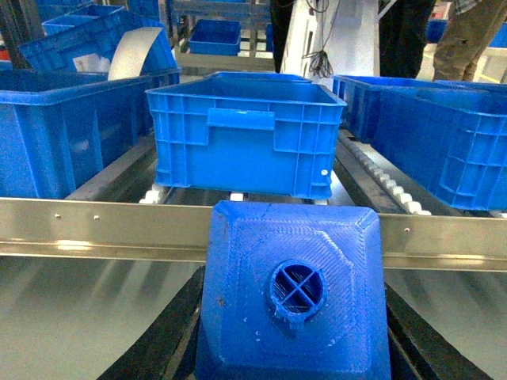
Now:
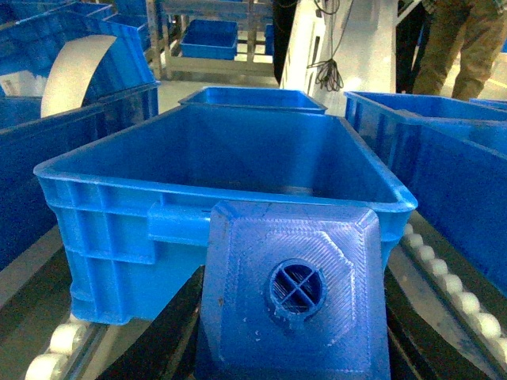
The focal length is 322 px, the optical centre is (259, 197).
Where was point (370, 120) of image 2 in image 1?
[349, 93]
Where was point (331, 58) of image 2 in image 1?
[322, 49]
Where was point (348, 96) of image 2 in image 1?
[335, 78]
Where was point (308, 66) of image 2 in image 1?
[303, 57]
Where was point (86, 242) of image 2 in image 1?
[170, 133]
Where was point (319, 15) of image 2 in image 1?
[312, 13]
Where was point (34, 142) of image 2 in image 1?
[119, 93]
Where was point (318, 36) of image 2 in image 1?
[311, 31]
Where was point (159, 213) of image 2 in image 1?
[214, 110]
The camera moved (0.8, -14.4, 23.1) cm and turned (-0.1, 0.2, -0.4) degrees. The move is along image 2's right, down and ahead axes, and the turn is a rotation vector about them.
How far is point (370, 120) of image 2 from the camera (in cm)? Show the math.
Same point in image 1: (349, 93)
Lens distortion: small
With the camera's turn undone = (349, 93) rotated by (0.1, -0.2, 0.4) degrees = (349, 93)
Shift in y = 93 − 120 = -27 px
Pixels from centre = 93 − 197 = -104 px
Depth = (focal length × move down − pixels from centre × move ahead) / shift = (322 × (-14.4) − (-104) × 23.1) / (-27) = (-4636.8 − (-2402.4)) / (-27) = -2234.4 / (-27) = 82.8 cm
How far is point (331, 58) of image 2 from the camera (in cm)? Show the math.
Same point in image 1: (322, 49)
Lens distortion: small
With the camera's turn undone = (322, 49) rotated by (0.1, -0.2, 0.4) degrees = (322, 49)
Shift in x = 322 − 331 = -9 px, too small to triangulate
Depth ≈ 130.2 cm
